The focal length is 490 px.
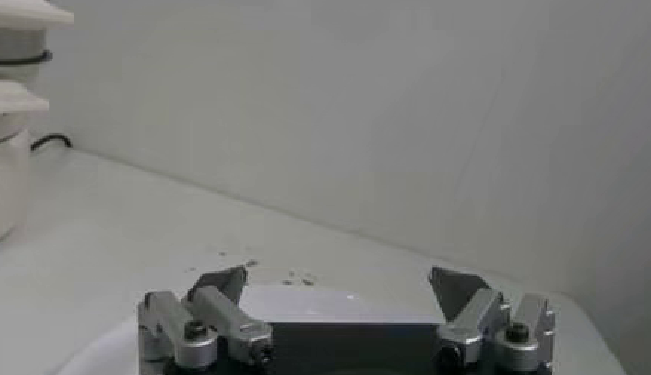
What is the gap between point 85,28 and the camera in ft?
1.994

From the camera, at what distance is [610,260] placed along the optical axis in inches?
21.11

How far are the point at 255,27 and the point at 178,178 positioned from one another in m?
0.218

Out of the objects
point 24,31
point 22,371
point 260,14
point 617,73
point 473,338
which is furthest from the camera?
point 260,14

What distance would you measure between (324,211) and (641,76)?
14.38 inches

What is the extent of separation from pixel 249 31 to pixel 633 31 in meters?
0.405

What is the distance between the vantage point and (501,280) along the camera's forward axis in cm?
55.6

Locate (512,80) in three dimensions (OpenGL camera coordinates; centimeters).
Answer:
(19.7, 11.3, -51.1)

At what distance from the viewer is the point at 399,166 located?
0.560m

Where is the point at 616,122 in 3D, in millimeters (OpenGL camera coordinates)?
(299, 68, -499)

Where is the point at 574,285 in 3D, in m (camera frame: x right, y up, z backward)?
(0.279, -0.109, -0.552)

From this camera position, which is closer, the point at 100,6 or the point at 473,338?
the point at 473,338

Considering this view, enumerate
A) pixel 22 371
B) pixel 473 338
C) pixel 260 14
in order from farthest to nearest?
pixel 260 14 > pixel 22 371 > pixel 473 338

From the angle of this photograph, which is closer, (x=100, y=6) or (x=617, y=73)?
(x=617, y=73)

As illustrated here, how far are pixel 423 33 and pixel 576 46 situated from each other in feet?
0.505

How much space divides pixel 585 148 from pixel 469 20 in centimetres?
18.2

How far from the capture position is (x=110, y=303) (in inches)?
13.81

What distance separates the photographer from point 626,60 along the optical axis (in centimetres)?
48.2

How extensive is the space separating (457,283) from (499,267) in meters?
0.394

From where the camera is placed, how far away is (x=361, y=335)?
163mm

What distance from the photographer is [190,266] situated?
16.84 inches

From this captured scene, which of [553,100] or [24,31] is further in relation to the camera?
[553,100]

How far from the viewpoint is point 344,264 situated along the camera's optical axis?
504mm
